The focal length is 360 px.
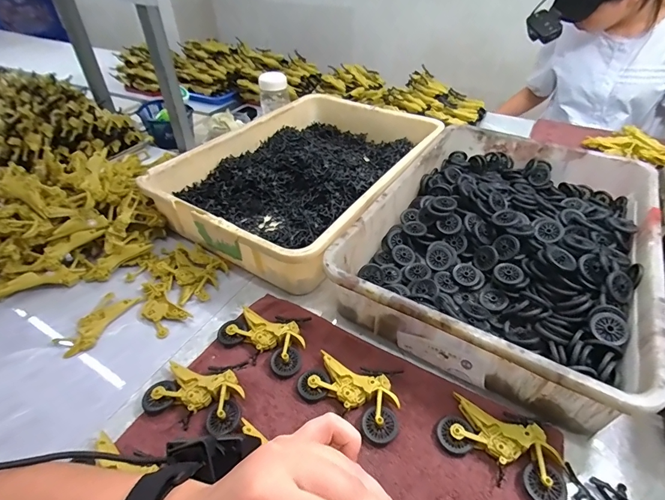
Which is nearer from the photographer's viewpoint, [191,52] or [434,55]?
[191,52]

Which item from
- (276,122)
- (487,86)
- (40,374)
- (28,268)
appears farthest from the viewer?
(487,86)

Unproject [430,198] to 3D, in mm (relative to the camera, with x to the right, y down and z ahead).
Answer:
(164, -86, 608)

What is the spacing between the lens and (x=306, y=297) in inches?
20.98

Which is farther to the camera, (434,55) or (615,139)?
(434,55)

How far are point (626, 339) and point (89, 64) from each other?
1.19 metres

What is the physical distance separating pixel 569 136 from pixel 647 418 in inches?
31.01

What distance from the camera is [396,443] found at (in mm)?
376

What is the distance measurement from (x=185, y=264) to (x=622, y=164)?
761 millimetres

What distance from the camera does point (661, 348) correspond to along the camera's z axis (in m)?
0.35

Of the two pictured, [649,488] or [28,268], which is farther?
[28,268]

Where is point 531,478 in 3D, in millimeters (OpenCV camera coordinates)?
(187, 215, 342)

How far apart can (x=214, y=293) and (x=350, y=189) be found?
293 mm

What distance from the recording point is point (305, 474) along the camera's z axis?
18.5 cm

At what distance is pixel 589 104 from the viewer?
101.4cm

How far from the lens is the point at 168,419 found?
0.40m

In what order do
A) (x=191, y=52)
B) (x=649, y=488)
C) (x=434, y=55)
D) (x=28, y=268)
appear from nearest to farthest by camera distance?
(x=649, y=488) < (x=28, y=268) < (x=191, y=52) < (x=434, y=55)

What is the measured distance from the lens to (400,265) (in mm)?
554

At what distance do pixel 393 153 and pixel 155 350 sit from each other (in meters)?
0.60

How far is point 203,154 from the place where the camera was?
2.231 feet

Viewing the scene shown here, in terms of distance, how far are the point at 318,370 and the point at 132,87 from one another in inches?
46.63

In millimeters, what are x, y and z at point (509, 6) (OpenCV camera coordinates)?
(950, -1305, 1951)

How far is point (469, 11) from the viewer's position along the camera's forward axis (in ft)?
6.83
